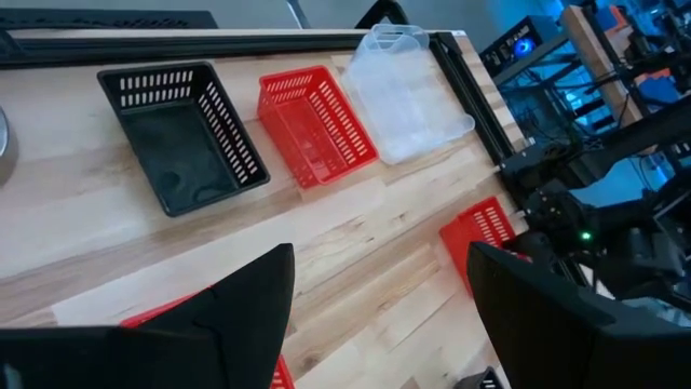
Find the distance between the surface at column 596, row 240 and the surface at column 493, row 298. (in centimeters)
about 50.5 centimeters
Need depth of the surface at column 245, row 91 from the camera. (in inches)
about 18.7 inches
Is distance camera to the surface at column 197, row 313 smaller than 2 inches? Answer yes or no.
no
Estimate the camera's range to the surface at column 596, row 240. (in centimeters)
about 48.6 centimeters
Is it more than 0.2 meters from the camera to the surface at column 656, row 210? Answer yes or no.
yes
